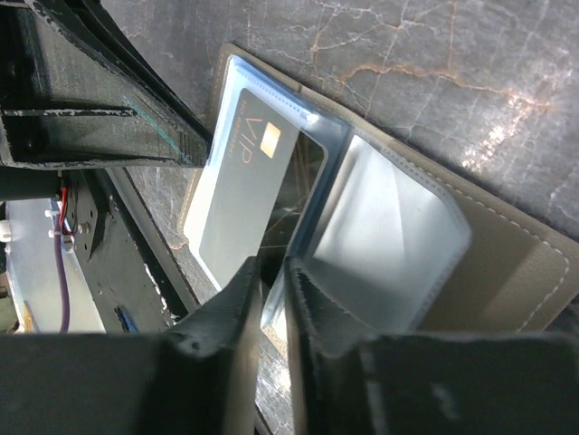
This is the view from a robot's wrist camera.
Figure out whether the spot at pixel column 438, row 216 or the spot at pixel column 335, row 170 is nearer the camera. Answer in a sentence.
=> Between the spot at pixel column 438, row 216 and the spot at pixel column 335, row 170, the nearer to the camera turns out to be the spot at pixel column 438, row 216.
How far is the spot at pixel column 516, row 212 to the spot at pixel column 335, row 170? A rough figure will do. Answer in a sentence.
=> The spot at pixel column 516, row 212 and the spot at pixel column 335, row 170 are 2 inches apart.
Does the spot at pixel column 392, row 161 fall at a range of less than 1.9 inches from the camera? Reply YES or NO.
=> NO.
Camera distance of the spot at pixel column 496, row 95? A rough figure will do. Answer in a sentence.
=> The spot at pixel column 496, row 95 has a depth from the camera of 4 inches.
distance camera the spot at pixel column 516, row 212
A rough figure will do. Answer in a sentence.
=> In camera coordinates, the spot at pixel column 516, row 212 has a depth of 4 inches.
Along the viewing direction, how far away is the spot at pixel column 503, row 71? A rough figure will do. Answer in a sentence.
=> The spot at pixel column 503, row 71 is at a depth of 4 inches.
